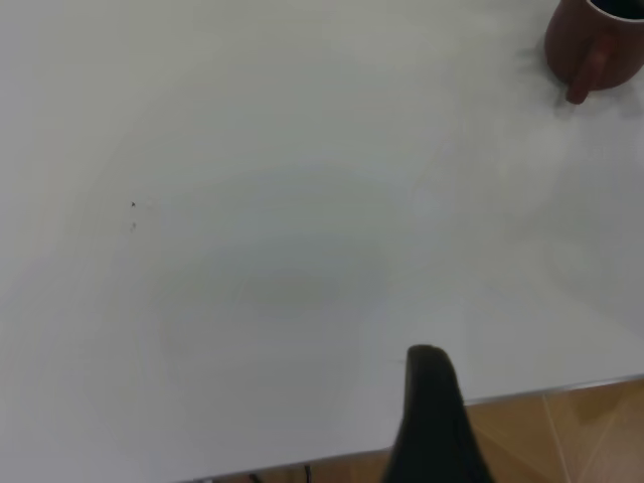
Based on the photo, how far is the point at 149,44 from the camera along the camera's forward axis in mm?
625

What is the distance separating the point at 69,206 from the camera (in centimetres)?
54.7

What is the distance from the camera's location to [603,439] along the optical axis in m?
1.447

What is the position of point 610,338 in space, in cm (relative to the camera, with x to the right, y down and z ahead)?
(22.4, 7.2, 49.6)

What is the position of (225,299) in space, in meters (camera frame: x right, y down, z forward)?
(-0.085, 0.042, 0.510)

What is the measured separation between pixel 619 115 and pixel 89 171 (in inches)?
19.48

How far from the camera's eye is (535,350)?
0.491m

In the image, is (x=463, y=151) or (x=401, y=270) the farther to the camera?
(x=463, y=151)

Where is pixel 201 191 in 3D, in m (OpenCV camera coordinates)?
(-0.114, -0.051, 0.553)

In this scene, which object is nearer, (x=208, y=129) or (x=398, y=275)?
(x=398, y=275)

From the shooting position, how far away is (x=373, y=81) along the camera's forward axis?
1.987 ft

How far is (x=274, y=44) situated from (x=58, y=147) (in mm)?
230

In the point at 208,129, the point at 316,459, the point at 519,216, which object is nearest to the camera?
the point at 316,459

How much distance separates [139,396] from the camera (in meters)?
0.476

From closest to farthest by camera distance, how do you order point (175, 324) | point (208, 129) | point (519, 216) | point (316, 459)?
point (316, 459)
point (175, 324)
point (519, 216)
point (208, 129)

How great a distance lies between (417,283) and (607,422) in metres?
1.174

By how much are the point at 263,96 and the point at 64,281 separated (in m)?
0.248

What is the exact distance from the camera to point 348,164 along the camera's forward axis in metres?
0.565

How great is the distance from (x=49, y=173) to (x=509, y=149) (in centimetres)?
41.9

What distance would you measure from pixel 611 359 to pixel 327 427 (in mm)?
229

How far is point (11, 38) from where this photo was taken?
62.9cm

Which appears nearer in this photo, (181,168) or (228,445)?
(228,445)

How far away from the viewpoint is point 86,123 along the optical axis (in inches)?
23.01
